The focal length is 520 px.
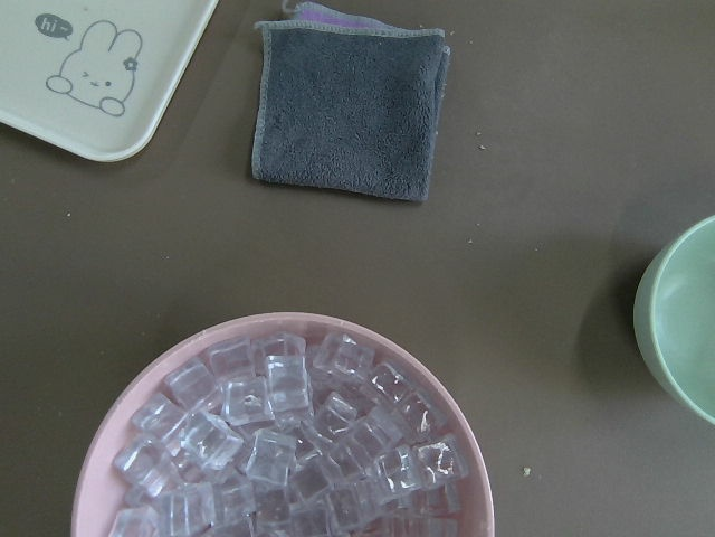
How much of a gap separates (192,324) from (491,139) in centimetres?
24.5

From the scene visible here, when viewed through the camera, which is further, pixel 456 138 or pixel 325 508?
pixel 456 138

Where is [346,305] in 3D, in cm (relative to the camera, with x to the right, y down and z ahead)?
(-0.8, 2.7, 35.4)

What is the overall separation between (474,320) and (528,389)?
0.193 ft

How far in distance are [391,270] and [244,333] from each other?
12.7 centimetres

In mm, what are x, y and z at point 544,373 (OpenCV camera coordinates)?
(126, 72, 351)

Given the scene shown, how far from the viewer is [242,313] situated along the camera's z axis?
352 millimetres

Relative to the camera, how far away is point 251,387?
10.92 inches

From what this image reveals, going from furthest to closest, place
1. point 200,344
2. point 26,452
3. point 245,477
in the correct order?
point 26,452
point 245,477
point 200,344

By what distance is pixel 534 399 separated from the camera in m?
0.349

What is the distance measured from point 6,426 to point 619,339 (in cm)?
41.5

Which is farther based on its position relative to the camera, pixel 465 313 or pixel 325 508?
pixel 465 313

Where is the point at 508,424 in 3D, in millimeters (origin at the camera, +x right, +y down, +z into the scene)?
(101, 106, 347)

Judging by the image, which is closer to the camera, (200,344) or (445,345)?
(200,344)

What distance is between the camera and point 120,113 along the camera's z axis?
0.363m

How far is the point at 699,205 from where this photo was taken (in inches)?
14.45

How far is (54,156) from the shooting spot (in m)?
0.360

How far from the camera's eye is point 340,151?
35.3cm

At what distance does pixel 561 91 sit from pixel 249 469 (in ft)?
1.078

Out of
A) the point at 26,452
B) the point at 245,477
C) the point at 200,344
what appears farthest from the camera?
the point at 26,452

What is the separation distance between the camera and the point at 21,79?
0.364 meters

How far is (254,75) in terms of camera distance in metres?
0.370

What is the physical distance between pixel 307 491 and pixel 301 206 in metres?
0.183
